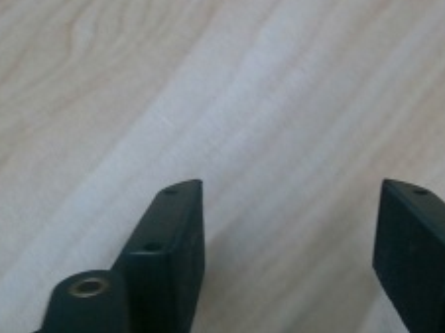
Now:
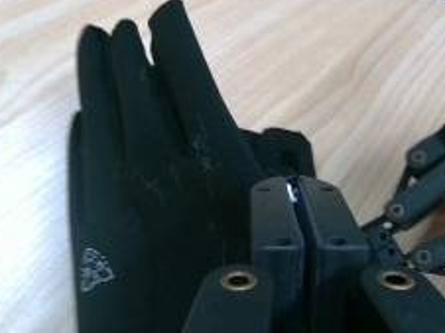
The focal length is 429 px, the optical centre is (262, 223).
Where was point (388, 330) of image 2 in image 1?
on the gripper
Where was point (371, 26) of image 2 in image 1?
out of view
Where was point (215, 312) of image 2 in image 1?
on the gripper
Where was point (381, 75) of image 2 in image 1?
out of view
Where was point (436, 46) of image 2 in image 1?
out of view
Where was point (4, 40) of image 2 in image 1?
out of view
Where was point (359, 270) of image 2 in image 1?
on the gripper
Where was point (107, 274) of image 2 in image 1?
out of view
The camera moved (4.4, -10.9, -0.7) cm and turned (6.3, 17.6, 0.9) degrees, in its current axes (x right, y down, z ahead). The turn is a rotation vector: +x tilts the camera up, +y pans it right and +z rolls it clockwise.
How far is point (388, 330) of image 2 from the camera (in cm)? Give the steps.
Same point in image 1: it moves with the camera, so can't triangulate
Estimated depth ≈ 6.4 cm
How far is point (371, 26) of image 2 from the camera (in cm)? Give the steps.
Same point in image 1: out of view, so can't triangulate
Estimated depth ≈ 29.9 cm
